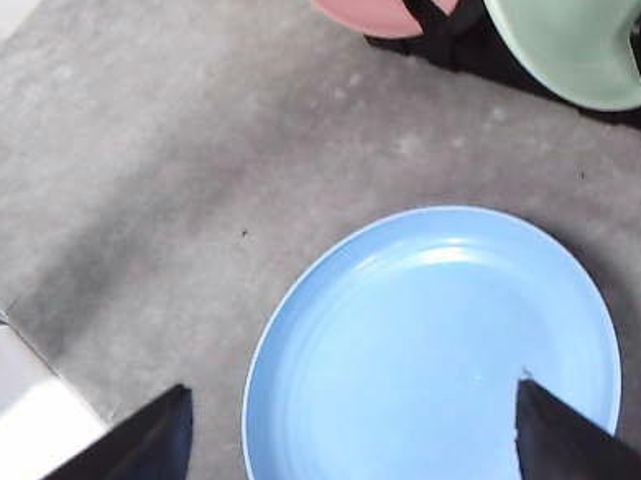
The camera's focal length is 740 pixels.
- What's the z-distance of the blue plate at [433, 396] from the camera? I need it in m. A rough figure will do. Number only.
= 0.38
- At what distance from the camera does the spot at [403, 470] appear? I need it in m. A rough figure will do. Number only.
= 0.37
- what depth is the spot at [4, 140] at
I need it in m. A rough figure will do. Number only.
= 0.74
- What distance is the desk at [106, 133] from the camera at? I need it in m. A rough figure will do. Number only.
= 0.66
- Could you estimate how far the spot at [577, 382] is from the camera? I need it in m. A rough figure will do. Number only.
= 0.34
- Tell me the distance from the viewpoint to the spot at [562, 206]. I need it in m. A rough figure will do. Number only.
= 0.41
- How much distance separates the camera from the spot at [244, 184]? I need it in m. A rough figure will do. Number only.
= 0.54
